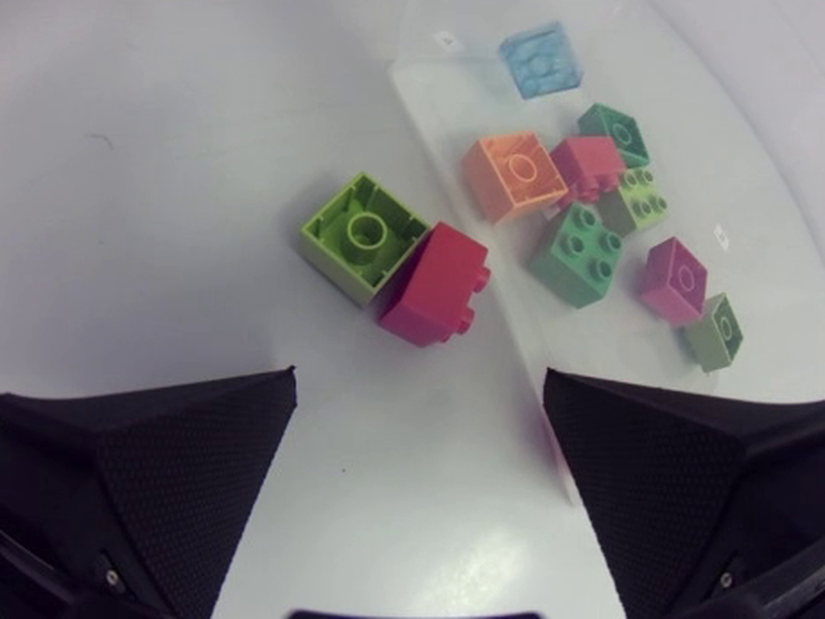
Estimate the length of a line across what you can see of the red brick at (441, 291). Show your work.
Real span ≈ 2.1 cm
Endpoints: (411, 274), (472, 309)
Span in pixels = sqrt((472 - 411)^2 + (309 - 274)^2) = 70 px
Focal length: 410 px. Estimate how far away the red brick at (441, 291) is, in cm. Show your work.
Distance = focal length * real span / span in pixels = 410 * 2.1 / 70 = 12.3 cm
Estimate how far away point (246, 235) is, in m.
0.139
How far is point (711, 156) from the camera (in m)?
0.279
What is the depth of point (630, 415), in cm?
6.5
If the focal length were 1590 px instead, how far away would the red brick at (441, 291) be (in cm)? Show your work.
Distance = focal length * real span / span in pixels = 1590 * 2.1 / 70 = 47.7 cm
